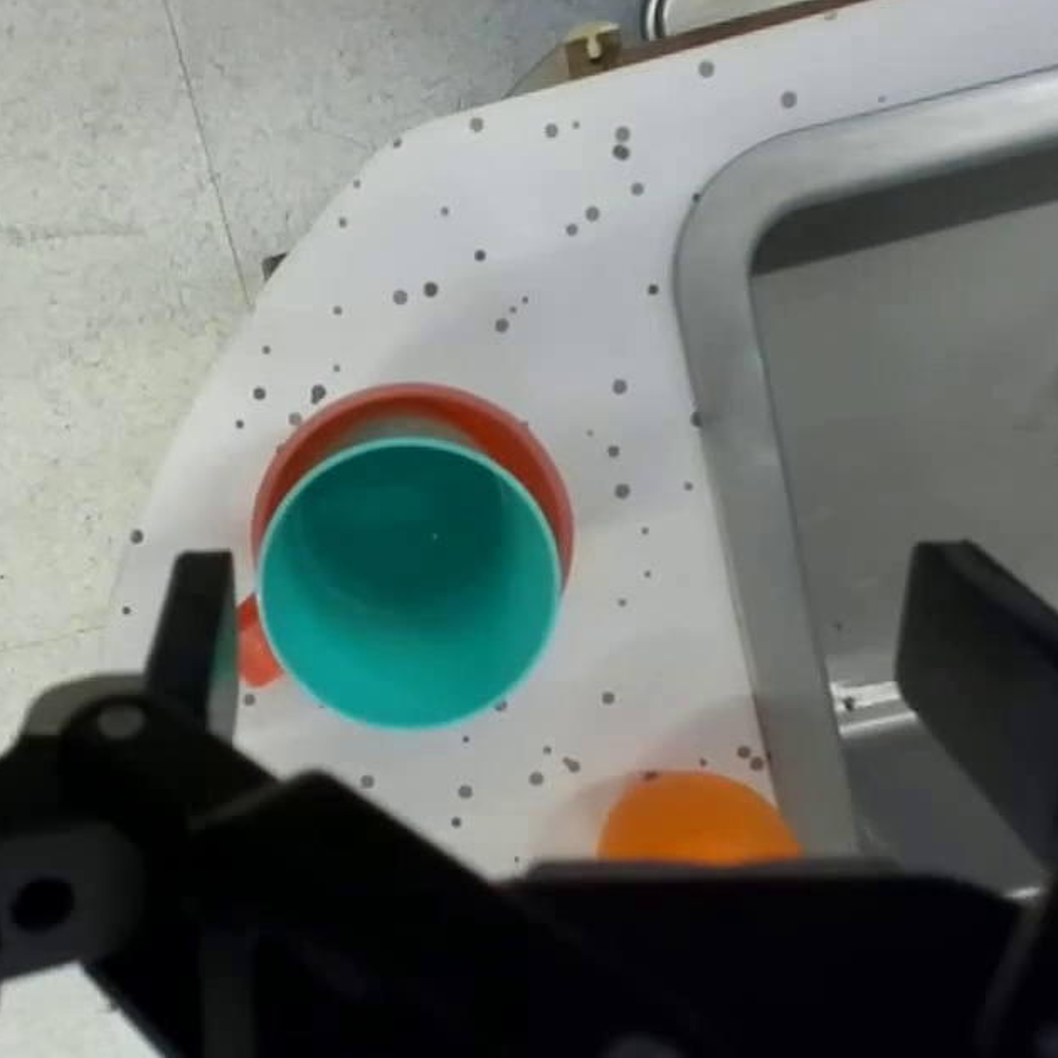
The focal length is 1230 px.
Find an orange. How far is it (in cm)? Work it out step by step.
Location: (692, 816)
Edges: (608, 818), (781, 818)
Span in pixels = 781 - 608 = 173 px
Real span ≈ 3.5 cm
Distance from the camera = focal length × real span / span in pixels = 1230 × 3.5 / 173 = 24.9 cm
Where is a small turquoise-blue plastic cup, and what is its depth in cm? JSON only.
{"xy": [407, 581], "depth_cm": 25.9}
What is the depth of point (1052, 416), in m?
0.310
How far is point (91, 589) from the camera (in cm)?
84.5
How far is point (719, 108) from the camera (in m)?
0.250
